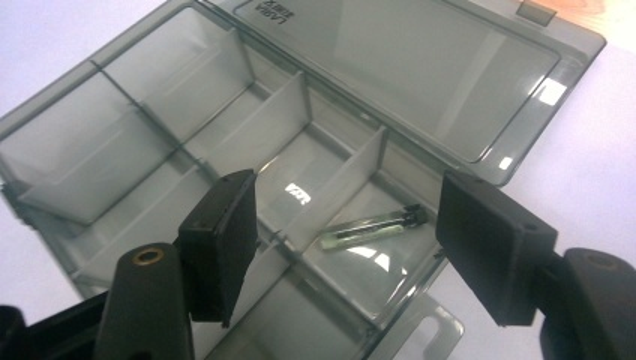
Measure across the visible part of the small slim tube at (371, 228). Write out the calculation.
Real size: about 5.5 cm
Edges: (319, 242), (428, 214)
Apparent size = sqrt((428 - 319)^2 + (242 - 214)^2) = 113 px
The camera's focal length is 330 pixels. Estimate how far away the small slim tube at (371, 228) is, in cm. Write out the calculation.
Depth = focal length * real size / apparent size = 330 * 5.5 / 113 = 16.1 cm
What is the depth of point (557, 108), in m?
0.174
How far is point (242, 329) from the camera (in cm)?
14.7
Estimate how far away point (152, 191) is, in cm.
18.1
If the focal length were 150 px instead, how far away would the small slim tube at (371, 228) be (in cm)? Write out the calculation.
Depth = focal length * real size / apparent size = 150 * 5.5 / 113 = 7.3 cm
